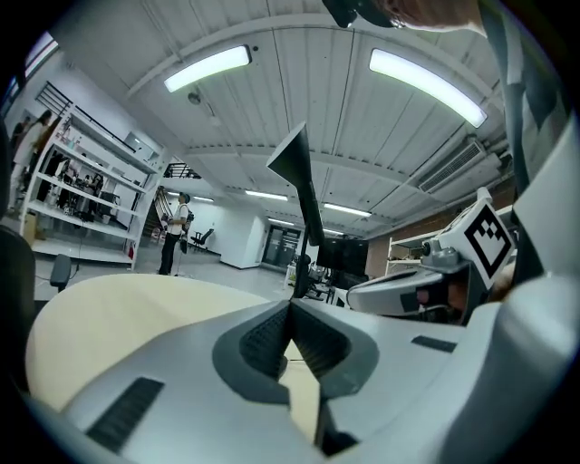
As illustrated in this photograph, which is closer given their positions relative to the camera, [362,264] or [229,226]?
[362,264]

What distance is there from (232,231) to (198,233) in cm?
153.8

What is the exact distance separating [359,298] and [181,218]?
9.594 feet

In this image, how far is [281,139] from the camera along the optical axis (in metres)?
2.124

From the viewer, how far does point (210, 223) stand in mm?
5251

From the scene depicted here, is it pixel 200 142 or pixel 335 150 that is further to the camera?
pixel 200 142

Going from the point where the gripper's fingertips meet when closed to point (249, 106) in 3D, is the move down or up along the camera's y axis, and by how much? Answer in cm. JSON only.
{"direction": "up", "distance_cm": 187.2}

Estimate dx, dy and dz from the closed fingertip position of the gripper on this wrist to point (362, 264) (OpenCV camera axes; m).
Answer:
(1.389, 0.569, 2.320)

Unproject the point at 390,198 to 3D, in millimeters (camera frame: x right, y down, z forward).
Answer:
(2515, -830, 2975)

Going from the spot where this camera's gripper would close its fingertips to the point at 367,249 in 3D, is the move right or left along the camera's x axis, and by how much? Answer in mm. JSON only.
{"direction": "right", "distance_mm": 1501}

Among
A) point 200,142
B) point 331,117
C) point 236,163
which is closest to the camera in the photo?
point 331,117

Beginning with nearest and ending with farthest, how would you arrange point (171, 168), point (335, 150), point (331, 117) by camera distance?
point (331, 117) → point (335, 150) → point (171, 168)

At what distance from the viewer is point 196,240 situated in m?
4.985

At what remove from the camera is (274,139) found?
85.00 inches

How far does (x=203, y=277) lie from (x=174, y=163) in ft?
18.363

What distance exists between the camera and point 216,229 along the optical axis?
518.7cm

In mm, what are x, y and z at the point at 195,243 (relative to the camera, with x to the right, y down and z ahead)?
(-3987, 484, 5122)

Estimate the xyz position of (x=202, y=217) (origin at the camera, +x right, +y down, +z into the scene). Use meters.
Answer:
(-3.753, -0.636, 5.314)

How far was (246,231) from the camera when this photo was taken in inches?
199.97

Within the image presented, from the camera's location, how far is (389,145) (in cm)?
161.1

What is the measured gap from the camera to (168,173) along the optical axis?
4.956 meters

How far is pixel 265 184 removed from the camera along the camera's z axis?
12.933ft

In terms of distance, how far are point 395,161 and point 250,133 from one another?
2.568 metres

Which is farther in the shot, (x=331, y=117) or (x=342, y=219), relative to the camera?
(x=342, y=219)

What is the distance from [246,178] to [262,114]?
7.482ft

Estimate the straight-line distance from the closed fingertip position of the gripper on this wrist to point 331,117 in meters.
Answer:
2.190

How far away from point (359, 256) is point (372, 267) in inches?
111.51
